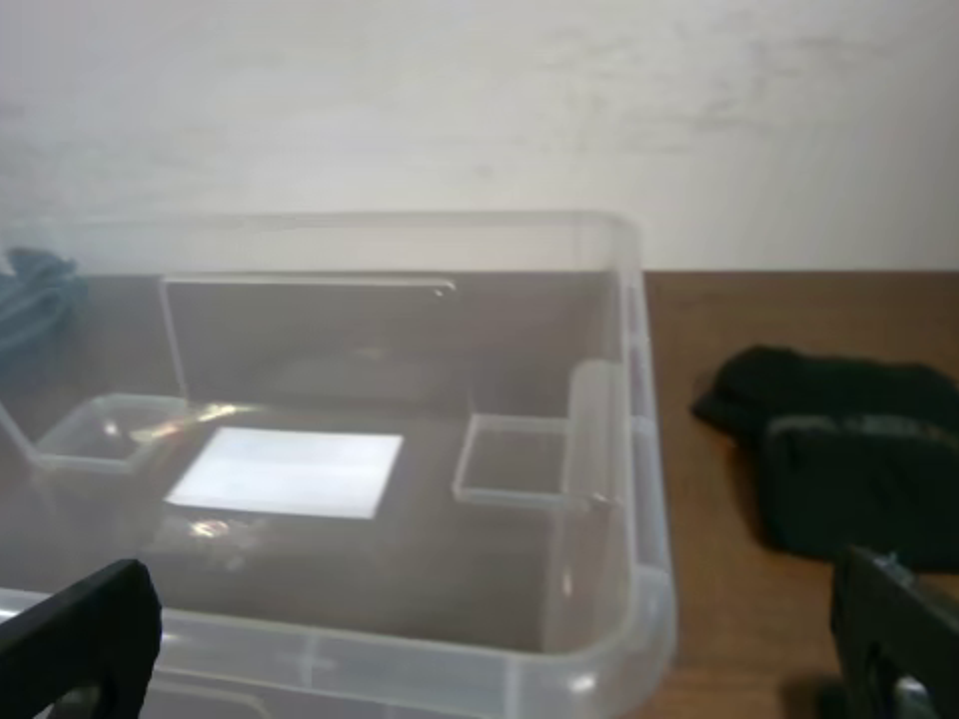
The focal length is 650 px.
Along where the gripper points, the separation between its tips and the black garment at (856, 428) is 22.6 cm.
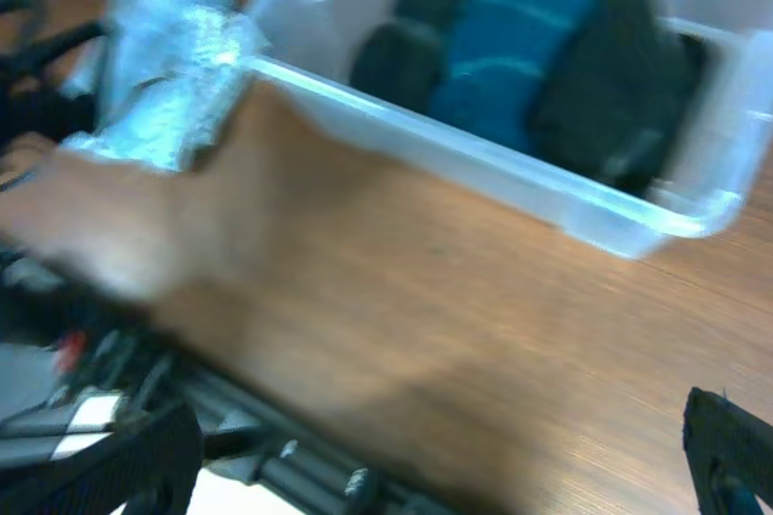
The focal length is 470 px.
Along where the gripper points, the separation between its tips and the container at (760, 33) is 29.8 cm.
